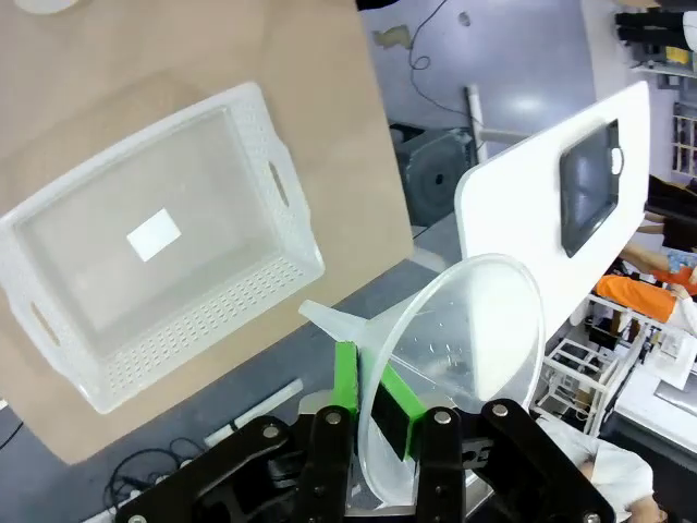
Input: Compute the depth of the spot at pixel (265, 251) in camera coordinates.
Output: Roughly 18 inches.
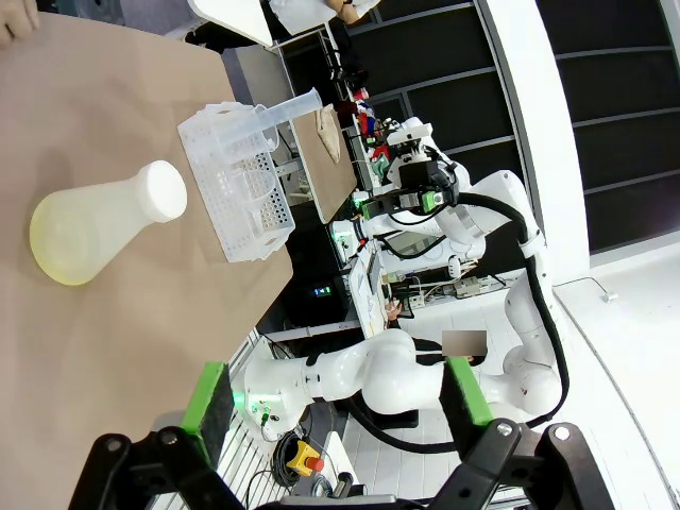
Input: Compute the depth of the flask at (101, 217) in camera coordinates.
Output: Roughly 11 inches.
